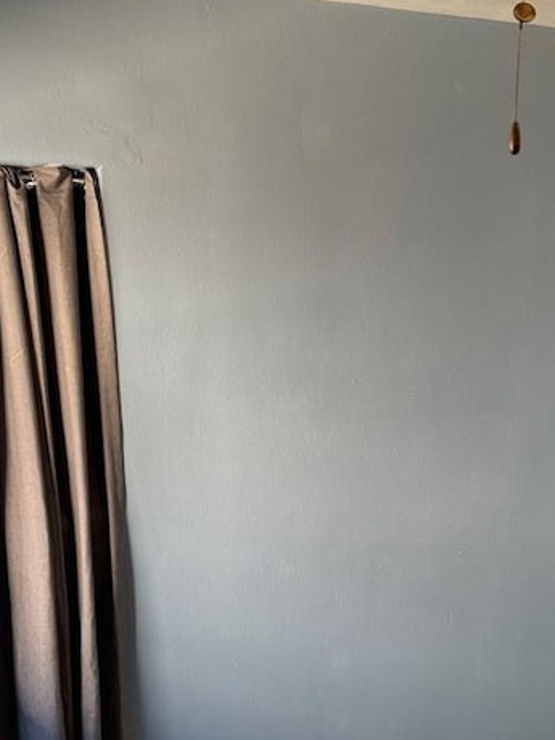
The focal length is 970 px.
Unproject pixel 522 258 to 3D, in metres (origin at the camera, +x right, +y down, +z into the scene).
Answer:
(0.75, -0.34, 3.00)

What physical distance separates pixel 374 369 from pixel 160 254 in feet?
2.29

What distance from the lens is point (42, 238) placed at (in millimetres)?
2461

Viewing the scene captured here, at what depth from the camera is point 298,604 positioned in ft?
9.15

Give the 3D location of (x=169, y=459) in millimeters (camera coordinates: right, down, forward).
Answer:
(-294, 245, 2642)

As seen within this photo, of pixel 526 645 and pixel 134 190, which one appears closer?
pixel 134 190

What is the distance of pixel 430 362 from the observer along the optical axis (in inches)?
114

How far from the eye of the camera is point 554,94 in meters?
3.01

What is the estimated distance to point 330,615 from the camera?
2822 mm

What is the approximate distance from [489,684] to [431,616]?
1.10ft

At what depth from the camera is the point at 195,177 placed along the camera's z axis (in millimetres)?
2644

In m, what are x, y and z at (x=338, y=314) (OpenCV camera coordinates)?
(0.18, -0.15, 2.80)

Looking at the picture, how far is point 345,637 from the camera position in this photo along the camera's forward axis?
284cm

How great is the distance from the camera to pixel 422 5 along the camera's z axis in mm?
2799

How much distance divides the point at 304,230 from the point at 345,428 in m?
0.57

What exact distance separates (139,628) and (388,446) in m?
0.90

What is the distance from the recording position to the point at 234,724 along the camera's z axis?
2732mm

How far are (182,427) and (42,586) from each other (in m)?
0.57

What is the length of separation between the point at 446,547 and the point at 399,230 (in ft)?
3.17
